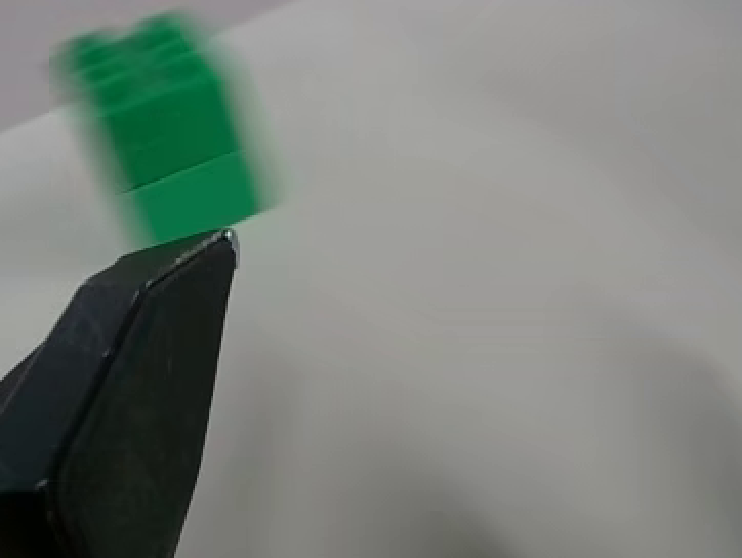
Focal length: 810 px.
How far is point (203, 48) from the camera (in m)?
0.181
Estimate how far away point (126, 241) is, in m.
0.188
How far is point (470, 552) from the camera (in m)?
0.119
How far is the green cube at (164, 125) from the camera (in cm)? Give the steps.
True size ≈ 2.9 cm
Edge pixels: (101, 148), (232, 102)
Size in the image = √((232 − 101)² + (148 − 102)²) = 139 px
Distance = focal length × true size ÷ size in the image = 810 × 2.9 ÷ 139 = 16.9 cm
